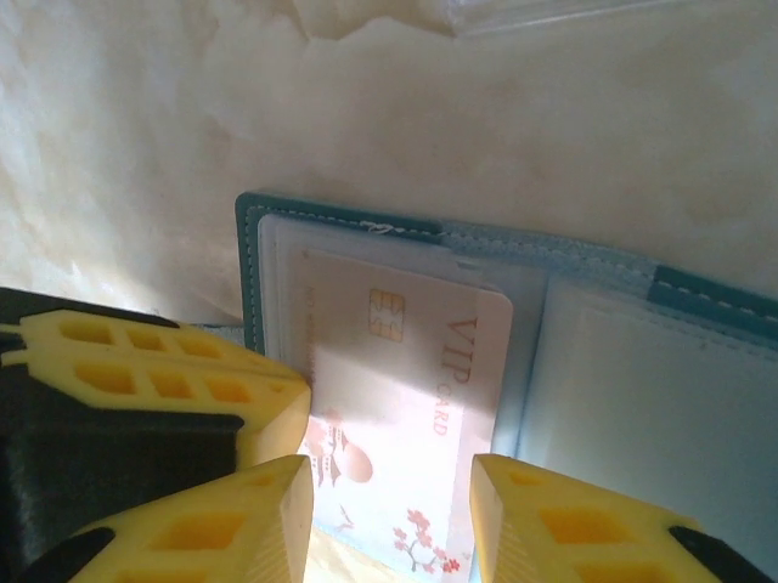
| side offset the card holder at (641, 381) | 49 millimeters to the right. |
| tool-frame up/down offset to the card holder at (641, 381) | 17 millimeters up. |
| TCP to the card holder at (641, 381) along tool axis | 8 millimeters. |
